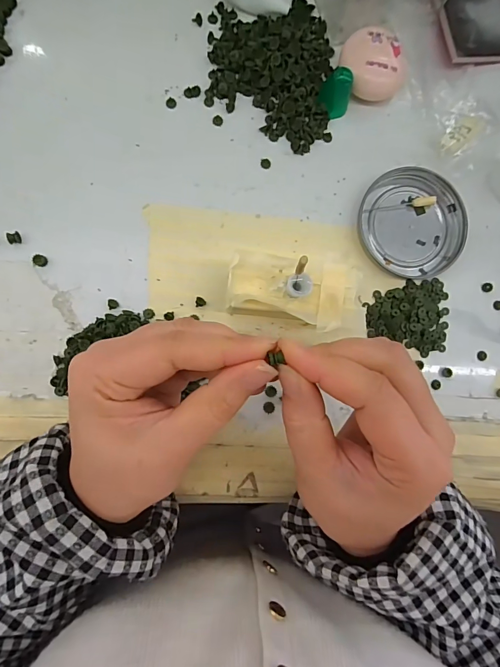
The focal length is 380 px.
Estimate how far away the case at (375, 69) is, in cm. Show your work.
Edges: (371, 26), (371, 102)
True size ≈ 5.4 cm
Size in pixels = 102 - 26 = 76 px
Distance from the camera = focal length · true size / size in pixels = 380 · 5.4 / 76 = 27.0 cm
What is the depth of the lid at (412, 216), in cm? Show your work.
Edges: (412, 166), (413, 280)
True size ≈ 8.2 cm
Size in pixels = √((413 - 412)² + (280 - 166)²) = 114 px
Distance from the camera = focal length · true size / size in pixels = 380 · 8.2 / 114 = 27.3 cm
